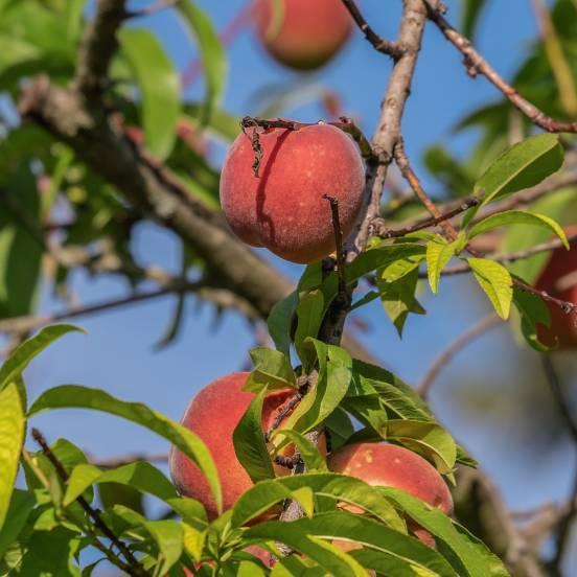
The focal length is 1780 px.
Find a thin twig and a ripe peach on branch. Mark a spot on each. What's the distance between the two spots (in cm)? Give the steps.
Thin twig: at (299, 125), depth ~ 86.0 cm
Ripe peach on branch: at (292, 187), depth ~ 83.8 cm
Offset across the image ~ 3.1 cm
Depth offset = 86.0 - 83.8 = 2.2 cm
Distance = sqrt(offset across the image**2 + depth offset**2) = sqrt(3.1**2 + 2.2**2) = 3.8 cm
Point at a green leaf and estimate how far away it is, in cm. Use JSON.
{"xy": [135, 416], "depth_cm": 73.1}
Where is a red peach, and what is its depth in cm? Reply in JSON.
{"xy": [218, 439], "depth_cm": 83.0}
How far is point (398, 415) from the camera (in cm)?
85.4
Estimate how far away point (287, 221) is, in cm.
83.6
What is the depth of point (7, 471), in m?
0.729
